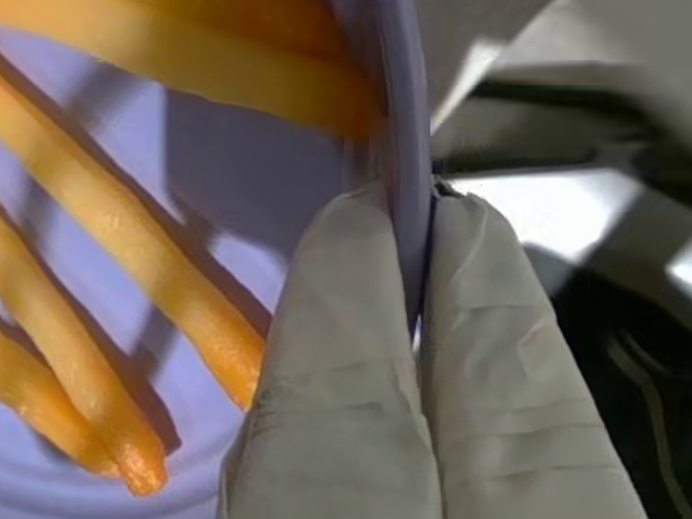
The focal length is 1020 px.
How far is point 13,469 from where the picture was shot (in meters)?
0.182

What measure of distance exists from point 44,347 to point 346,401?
0.300 feet

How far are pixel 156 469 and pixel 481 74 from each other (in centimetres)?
9.6

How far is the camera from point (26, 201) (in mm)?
171

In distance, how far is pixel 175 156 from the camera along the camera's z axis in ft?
0.511

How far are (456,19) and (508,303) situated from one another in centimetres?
10.2

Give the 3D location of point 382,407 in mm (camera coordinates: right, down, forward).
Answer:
(3, 14, 94)

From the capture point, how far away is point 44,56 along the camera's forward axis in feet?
0.528

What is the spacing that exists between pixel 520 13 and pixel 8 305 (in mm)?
106

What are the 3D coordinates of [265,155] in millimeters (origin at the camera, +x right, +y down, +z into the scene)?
(-12, -15, 149)

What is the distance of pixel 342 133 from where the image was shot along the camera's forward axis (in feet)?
0.457

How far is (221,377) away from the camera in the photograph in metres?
0.155

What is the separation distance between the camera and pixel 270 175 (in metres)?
0.150

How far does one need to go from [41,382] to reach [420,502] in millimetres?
105

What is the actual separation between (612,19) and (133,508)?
0.395 ft

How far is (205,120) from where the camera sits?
151 millimetres

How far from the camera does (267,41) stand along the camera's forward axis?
0.461 feet

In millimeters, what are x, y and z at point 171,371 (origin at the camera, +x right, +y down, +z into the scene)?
(-29, 19, 166)
